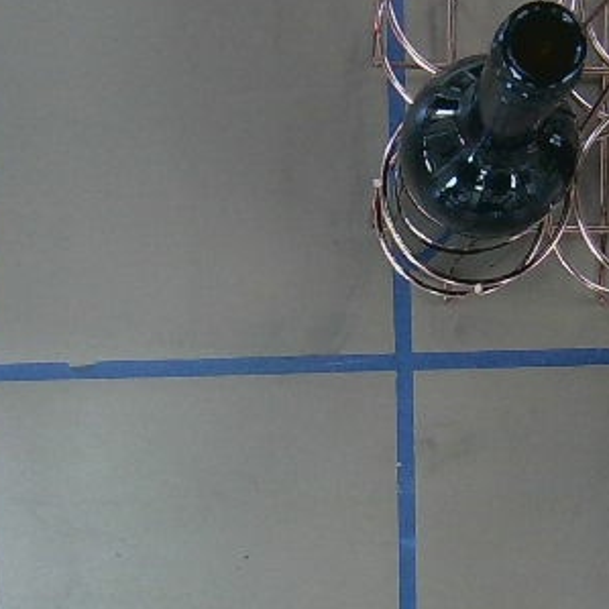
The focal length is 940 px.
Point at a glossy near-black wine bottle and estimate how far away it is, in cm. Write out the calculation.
Position in the image: (487, 139)
Edges: (408, 112), (574, 125)
Span in pixels = √((574 − 408)² + (125 − 112)²) = 167 px
Physical span ≈ 6.6 cm
Distance from the camera = focal length × physical span ÷ span in pixels = 940 × 6.6 ÷ 167 = 37.1 cm
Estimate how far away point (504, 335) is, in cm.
53.5
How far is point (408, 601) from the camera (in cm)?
54.3
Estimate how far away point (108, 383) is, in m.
0.53
